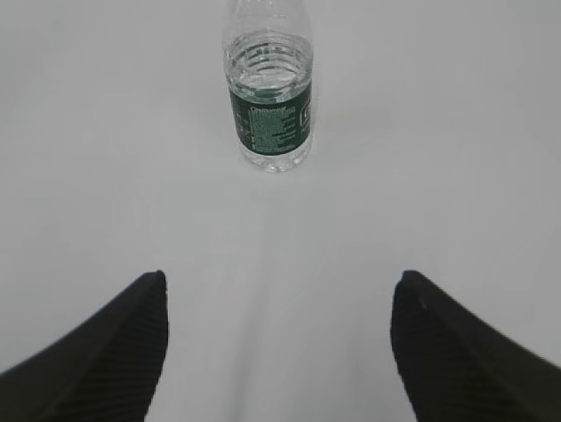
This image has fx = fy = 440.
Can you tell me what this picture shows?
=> A clear plastic bottle with a dark green label and some liquid inside stands on a pale surface, with two dark gripper fingers at the bottom corners.
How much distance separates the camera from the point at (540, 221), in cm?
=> 31.6
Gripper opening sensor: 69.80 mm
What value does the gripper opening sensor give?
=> The gripper opening sensor reads 69.80 mm.
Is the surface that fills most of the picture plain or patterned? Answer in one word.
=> Plain
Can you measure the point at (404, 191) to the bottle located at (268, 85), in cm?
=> 13.6
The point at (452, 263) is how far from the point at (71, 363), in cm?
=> 27.3
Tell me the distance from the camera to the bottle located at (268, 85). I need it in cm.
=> 27.2
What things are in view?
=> A bottle, a pale surface and two dark gripper fingers
